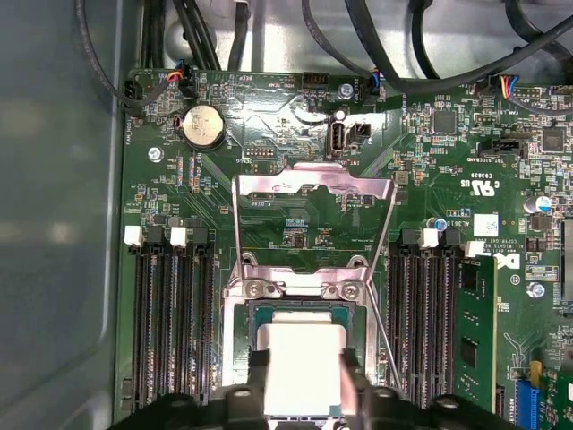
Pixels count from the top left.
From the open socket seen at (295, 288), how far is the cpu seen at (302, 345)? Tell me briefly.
Approximately 2.7 cm.
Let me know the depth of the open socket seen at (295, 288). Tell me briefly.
17.2 cm or so.
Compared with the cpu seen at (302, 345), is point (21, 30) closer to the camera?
yes
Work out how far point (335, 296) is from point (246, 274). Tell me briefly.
I'd say 4.4 cm.
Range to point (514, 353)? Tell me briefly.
18.0 cm or so.
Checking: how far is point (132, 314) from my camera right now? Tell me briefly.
Depth: 17.2 cm.
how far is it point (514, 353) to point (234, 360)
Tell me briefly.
About 14.2 cm, straight-line.
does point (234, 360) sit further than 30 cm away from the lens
no
